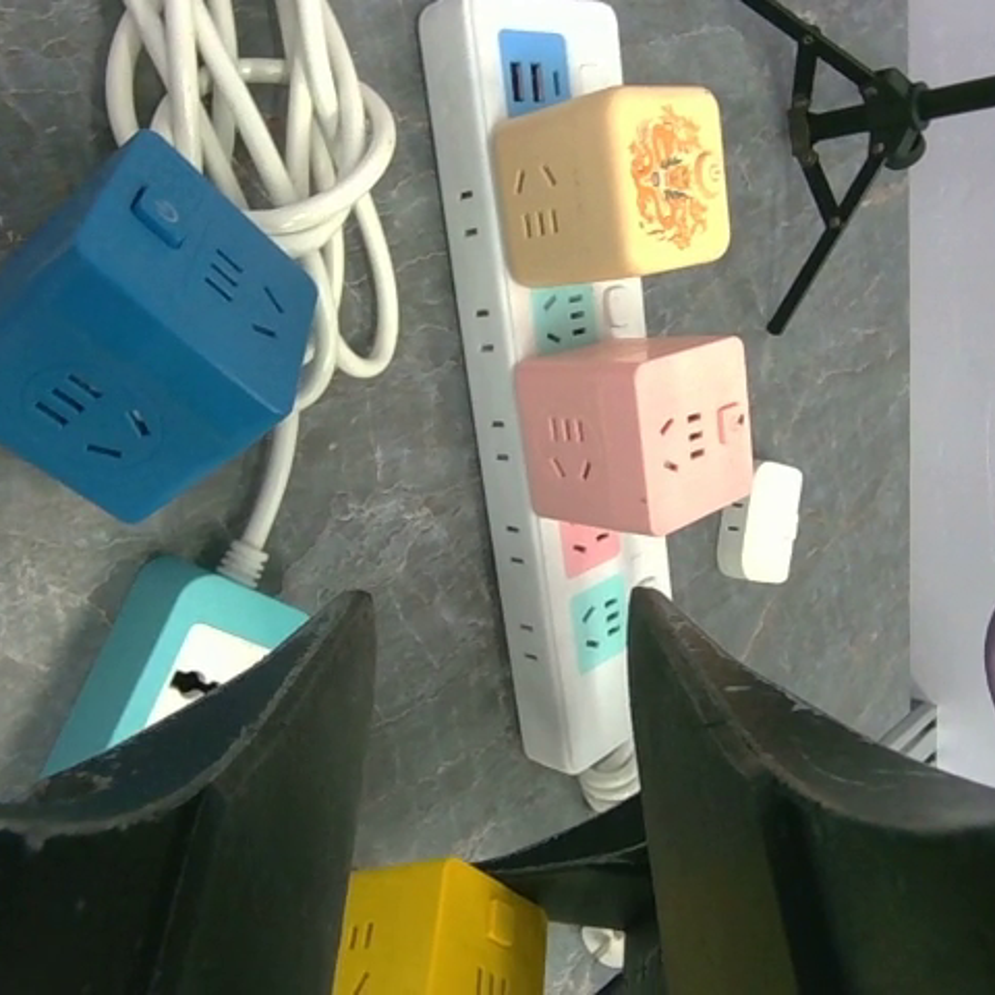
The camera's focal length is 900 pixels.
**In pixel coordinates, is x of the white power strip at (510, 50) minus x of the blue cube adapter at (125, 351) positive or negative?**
Positive.

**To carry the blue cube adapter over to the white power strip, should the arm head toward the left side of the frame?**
No.

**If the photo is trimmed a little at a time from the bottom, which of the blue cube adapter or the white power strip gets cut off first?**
The blue cube adapter.

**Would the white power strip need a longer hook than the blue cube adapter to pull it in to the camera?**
Yes.

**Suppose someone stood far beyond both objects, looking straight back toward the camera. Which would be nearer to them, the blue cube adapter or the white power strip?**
The white power strip.

